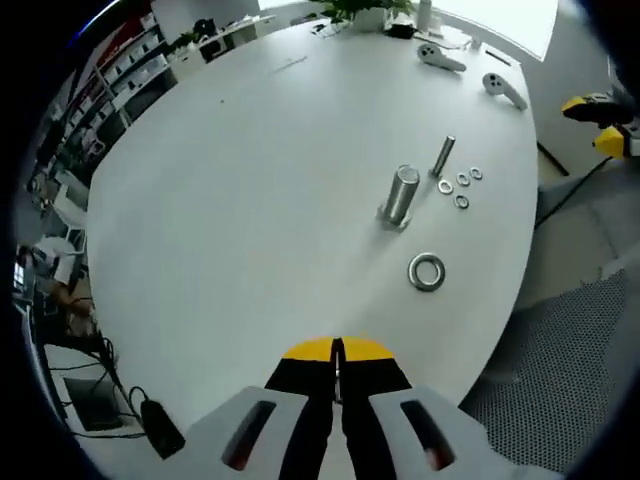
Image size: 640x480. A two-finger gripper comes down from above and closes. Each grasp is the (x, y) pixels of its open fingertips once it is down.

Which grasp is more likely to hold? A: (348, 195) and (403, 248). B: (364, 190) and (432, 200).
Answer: B

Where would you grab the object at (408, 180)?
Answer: [[384, 187], [416, 209]]

